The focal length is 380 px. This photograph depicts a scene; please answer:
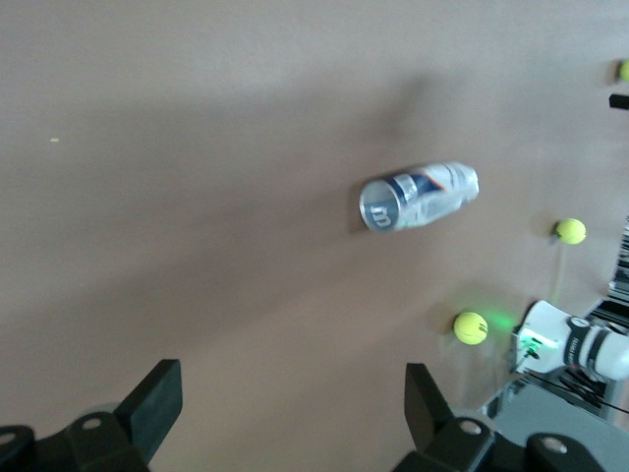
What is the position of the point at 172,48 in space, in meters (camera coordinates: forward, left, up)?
(0.366, 0.141, 0.185)

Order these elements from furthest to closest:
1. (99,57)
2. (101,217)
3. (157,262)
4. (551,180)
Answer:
(551,180), (157,262), (101,217), (99,57)

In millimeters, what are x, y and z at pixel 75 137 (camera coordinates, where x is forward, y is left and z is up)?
(337, 217, 92)

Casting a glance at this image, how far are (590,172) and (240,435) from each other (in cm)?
114.9

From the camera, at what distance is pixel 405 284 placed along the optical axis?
0.69m

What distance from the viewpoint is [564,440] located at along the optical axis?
95mm

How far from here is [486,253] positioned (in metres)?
0.83

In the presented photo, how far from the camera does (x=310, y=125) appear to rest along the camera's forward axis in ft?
1.58

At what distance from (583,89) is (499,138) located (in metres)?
0.38

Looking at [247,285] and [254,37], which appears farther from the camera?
[247,285]

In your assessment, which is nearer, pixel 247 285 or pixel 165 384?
pixel 165 384

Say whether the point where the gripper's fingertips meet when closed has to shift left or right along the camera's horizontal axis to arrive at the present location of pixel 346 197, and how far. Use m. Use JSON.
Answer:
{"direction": "right", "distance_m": 0.052}

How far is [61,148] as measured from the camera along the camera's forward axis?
334 mm

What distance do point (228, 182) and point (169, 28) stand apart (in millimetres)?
161

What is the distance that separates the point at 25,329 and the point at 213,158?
0.24 metres

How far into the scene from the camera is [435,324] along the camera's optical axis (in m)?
0.78

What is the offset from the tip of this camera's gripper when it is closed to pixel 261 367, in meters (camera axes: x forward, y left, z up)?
(0.368, 0.068, -0.116)

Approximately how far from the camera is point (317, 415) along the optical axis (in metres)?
0.63

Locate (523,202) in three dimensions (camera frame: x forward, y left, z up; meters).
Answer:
(0.883, -0.480, 0.089)

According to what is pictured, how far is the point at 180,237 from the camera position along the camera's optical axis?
41.8 cm

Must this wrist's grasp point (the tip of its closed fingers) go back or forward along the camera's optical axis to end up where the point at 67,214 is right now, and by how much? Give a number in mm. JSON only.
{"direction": "forward", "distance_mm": 185}

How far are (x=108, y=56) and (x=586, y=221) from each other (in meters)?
1.31

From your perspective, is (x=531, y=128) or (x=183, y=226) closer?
(x=183, y=226)

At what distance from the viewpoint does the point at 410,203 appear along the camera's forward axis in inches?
21.48

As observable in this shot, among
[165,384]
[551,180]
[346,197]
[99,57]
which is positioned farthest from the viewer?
[551,180]

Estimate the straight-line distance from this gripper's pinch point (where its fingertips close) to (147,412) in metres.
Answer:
0.06

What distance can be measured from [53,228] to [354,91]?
1.264 ft
